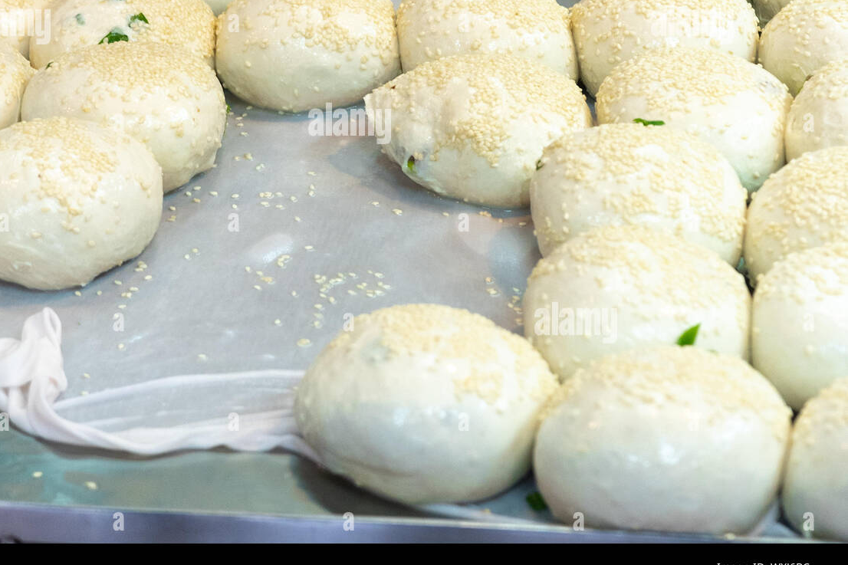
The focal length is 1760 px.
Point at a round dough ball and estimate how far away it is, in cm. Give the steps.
Location: (425, 404)
Opposite edges: (296, 402), (541, 405)
Span in the image = √((541 − 296)² + (405 − 402)²) = 245 px
Actual span ≈ 7.9 cm
Depth = focal length × actual span ÷ span in the image = 1760 × 7.9 ÷ 245 = 56.8 cm
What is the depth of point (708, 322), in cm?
59.1
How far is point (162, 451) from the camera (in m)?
0.600
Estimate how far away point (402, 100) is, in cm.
73.2
